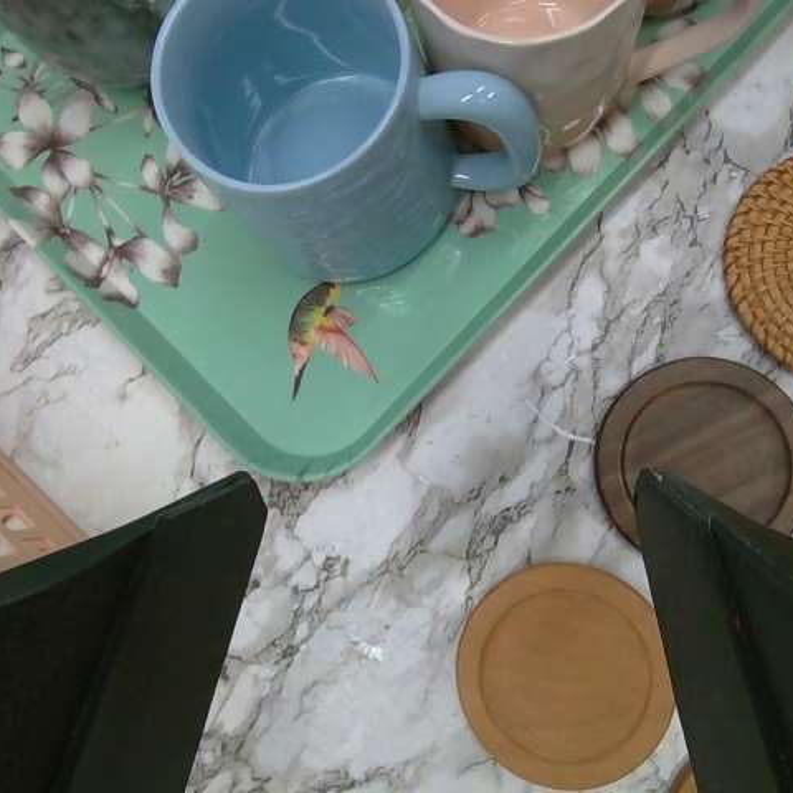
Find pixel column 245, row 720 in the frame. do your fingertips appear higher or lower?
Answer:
In the frame, the fingertips appear higher than pixel column 245, row 720.
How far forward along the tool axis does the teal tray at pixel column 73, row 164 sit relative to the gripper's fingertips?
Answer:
About 0.215 metres along the axis.
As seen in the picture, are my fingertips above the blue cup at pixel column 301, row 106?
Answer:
No.
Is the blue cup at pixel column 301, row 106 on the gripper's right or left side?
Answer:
From what I can see, left.
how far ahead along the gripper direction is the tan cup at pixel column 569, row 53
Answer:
Approximately 0.145 metres.
